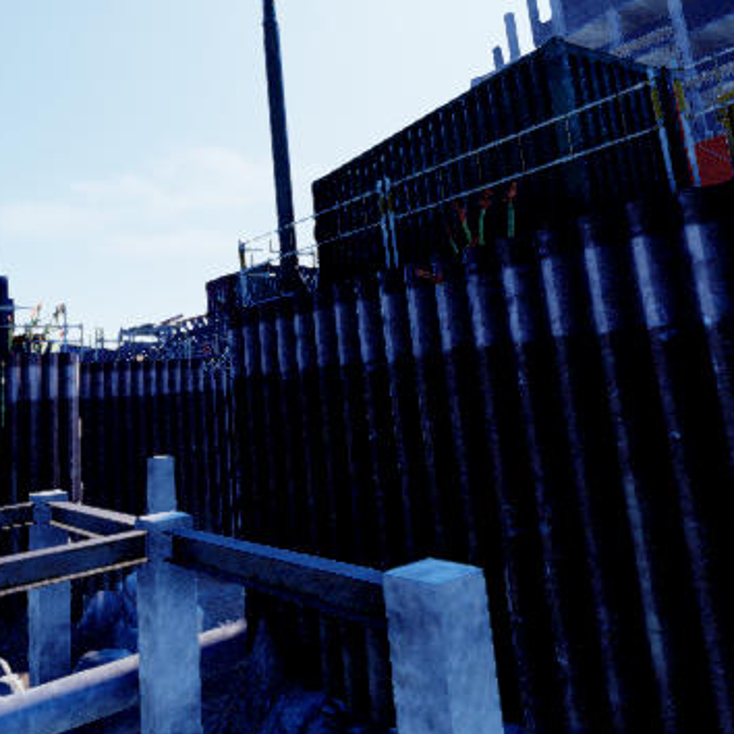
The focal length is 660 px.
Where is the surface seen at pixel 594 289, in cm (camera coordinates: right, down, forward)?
(232, -88, 722)

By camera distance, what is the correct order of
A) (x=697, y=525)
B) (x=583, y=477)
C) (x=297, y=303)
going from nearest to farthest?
1. (x=697, y=525)
2. (x=583, y=477)
3. (x=297, y=303)

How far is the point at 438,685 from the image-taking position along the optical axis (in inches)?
229

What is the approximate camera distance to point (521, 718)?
843cm

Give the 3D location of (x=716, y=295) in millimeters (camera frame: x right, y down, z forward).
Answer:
(3132, -722, 6452)

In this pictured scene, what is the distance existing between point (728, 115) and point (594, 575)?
5.82 meters

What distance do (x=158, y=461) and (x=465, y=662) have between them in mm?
15769

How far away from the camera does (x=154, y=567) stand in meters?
9.32

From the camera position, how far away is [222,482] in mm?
25856

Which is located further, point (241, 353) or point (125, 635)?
point (125, 635)

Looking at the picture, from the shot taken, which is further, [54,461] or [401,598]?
[54,461]

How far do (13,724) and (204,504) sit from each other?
15.4 meters

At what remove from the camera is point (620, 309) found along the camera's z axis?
7.16 metres

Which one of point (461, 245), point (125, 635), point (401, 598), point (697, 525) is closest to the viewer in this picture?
point (401, 598)

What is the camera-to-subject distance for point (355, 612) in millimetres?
6822

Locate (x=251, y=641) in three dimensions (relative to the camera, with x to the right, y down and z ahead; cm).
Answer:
(-205, 456, 1204)

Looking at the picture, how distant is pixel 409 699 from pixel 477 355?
12.5 ft

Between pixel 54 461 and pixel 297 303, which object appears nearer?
pixel 297 303

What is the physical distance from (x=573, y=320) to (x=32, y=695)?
30.6 feet

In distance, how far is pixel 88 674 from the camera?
10766 mm

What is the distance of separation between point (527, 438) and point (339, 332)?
3.33 meters

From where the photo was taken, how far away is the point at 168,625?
940 centimetres

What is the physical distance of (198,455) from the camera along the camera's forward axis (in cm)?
2518
